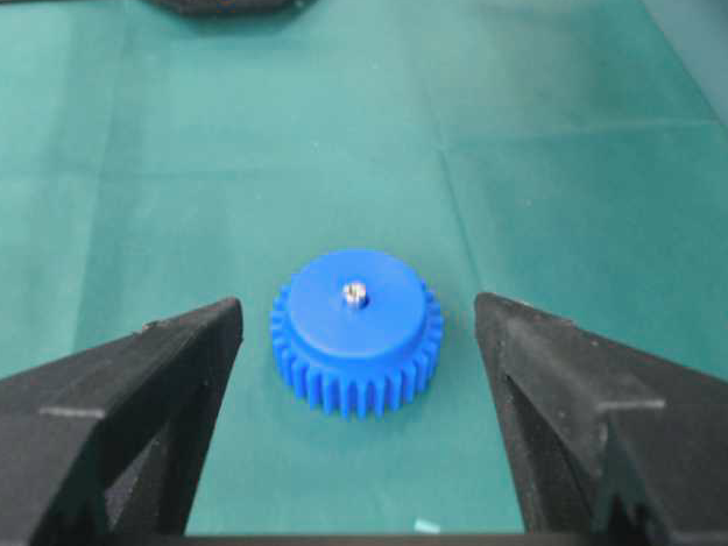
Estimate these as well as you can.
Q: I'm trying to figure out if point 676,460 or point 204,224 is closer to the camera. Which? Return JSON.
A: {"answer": "point 676,460"}
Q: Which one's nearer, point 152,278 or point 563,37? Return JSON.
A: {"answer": "point 152,278"}
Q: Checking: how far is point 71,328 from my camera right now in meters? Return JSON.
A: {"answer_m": 0.437}
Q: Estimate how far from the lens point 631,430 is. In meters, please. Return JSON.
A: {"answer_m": 0.083}
